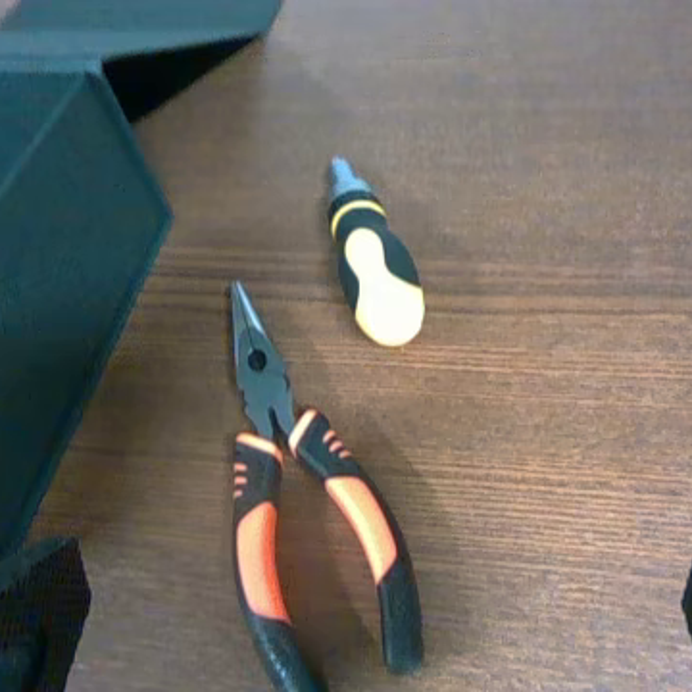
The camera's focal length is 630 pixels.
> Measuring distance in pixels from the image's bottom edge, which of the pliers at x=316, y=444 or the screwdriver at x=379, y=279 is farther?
the screwdriver
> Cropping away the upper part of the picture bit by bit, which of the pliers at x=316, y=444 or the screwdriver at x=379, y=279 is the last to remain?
the pliers
